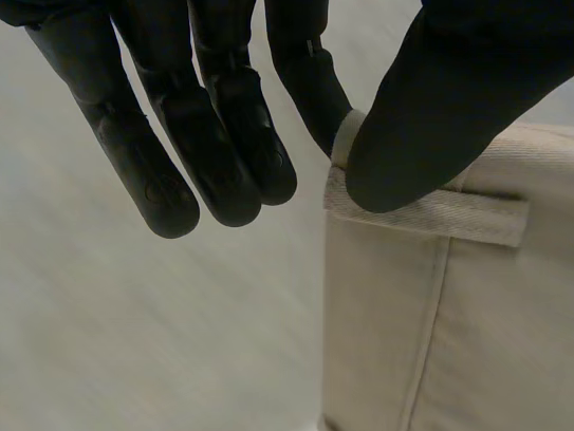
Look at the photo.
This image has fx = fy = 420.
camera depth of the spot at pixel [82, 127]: 535 mm
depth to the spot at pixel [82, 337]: 512 mm
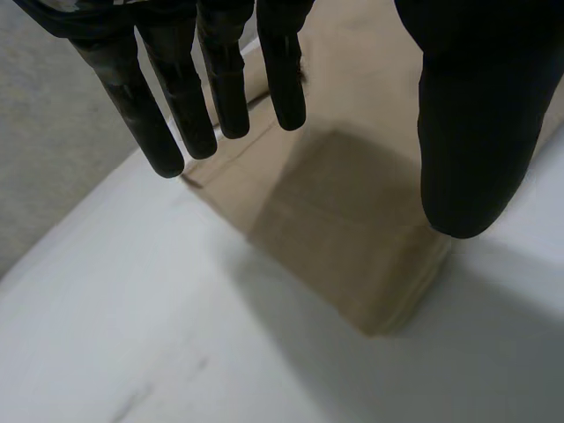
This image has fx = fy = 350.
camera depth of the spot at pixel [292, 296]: 165 mm
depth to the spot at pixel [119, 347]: 216 mm
